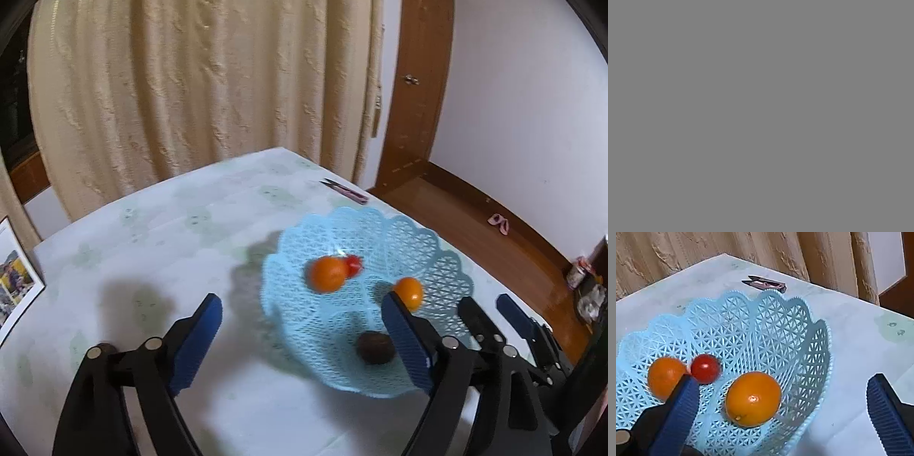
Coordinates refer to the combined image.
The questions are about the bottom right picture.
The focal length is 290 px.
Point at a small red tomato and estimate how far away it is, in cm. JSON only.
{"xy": [705, 367], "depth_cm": 23.9}
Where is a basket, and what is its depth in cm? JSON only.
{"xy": [779, 326], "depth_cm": 24.3}
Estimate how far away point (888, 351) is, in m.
0.225
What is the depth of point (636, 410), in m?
0.222
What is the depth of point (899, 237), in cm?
139.9
